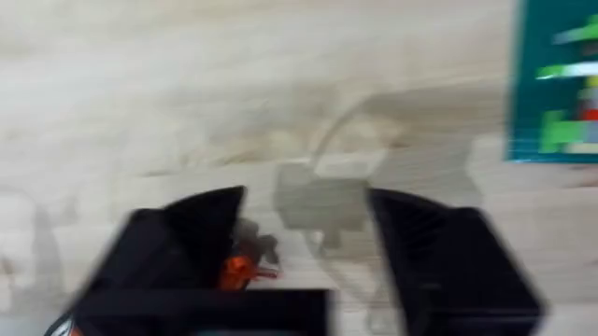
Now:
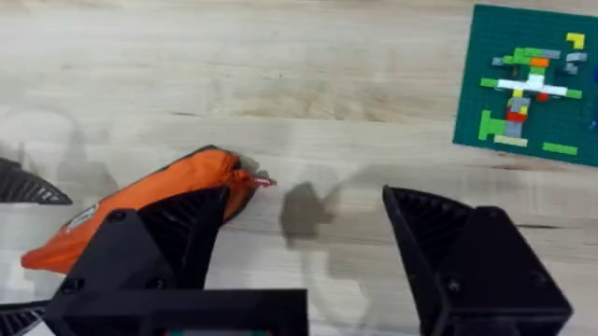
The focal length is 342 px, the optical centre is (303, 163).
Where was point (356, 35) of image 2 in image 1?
[353, 34]
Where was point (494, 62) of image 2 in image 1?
[554, 40]
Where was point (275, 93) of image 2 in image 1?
[261, 130]
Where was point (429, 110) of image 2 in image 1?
[469, 121]
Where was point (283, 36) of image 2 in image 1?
[258, 52]
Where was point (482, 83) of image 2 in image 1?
[539, 74]
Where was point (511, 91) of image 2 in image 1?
[582, 79]
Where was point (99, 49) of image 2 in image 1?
[40, 108]
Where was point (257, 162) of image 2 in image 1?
[256, 223]
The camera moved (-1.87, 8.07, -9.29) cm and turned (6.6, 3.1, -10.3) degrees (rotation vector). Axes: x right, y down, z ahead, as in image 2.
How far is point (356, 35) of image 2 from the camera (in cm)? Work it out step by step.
In image 1: (353, 34)
Lens distortion: small
Without the rotation = (353, 34) rotated by (-6.6, -3.1, 10.3) degrees = (351, 87)
Shift in y = 87 − 35 = 52 px
Pixels from centre = 87 − 163 = -76 px
Depth = (focal length × move down − pixels from centre × move ahead) ÷ shift = (342 × 8.07 − (-76) × (-9.29)) ÷ 52 = (2759.94 − 706.04) ÷ 52 = 2053.9 ÷ 52 = 39.5 cm
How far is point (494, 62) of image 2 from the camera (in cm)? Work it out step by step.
In image 1: (554, 40)
Lens distortion: small
Without the rotation = (554, 40) rotated by (-6.6, -3.1, 10.3) degrees = (534, 128)
Shift in y = 128 − 62 = 66 px
Pixels from centre = 128 − 163 = -35 px
Depth = (focal length × move down − pixels from centre × move ahead) ÷ shift = (342 × 8.07 − (-35) × (-9.29)) ÷ 66 = (2759.94 − 325.15) ÷ 66 = 2434.79 ÷ 66 = 36.9 cm
